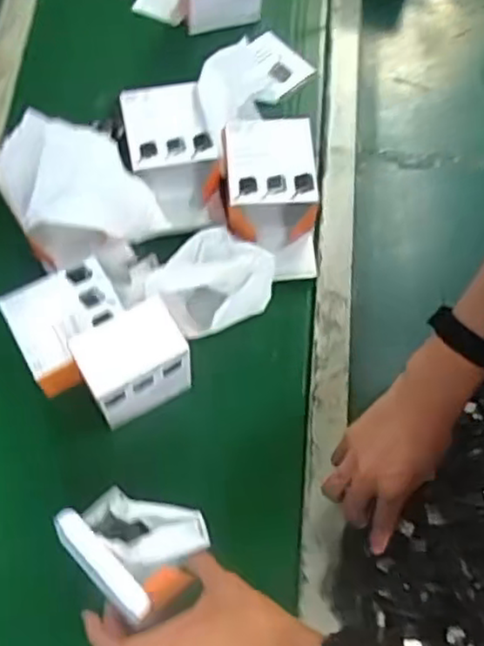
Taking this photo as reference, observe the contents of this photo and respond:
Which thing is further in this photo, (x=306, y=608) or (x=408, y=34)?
(x=408, y=34)

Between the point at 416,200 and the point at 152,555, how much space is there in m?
0.517

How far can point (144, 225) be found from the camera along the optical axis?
0.752 m

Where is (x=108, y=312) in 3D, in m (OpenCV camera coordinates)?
(-0.135, -0.010, 0.680)

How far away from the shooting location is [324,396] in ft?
2.351

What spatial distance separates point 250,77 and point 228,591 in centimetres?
60.9

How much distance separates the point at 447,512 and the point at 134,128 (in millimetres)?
550

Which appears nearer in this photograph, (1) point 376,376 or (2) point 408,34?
(1) point 376,376

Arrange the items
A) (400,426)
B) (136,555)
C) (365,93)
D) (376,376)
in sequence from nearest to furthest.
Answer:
(136,555) → (400,426) → (376,376) → (365,93)

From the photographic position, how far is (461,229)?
0.809 meters

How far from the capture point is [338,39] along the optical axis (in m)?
0.908

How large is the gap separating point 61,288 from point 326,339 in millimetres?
287

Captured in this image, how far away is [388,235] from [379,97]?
18.3 cm

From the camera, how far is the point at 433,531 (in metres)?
0.619

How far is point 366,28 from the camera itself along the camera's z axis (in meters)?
0.917

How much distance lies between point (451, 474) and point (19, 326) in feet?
1.465

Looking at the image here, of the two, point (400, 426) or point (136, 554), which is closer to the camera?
point (136, 554)

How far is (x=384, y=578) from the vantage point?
62.3 cm

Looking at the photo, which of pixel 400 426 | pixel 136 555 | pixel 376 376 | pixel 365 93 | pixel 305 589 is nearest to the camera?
pixel 136 555

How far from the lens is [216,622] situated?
0.491m

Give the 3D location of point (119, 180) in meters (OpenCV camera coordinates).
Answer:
(-0.129, -0.149, 0.713)

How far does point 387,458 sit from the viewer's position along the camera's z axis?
1.881ft

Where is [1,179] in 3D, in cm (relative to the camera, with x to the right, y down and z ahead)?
(-26.3, -15.6, 73.5)
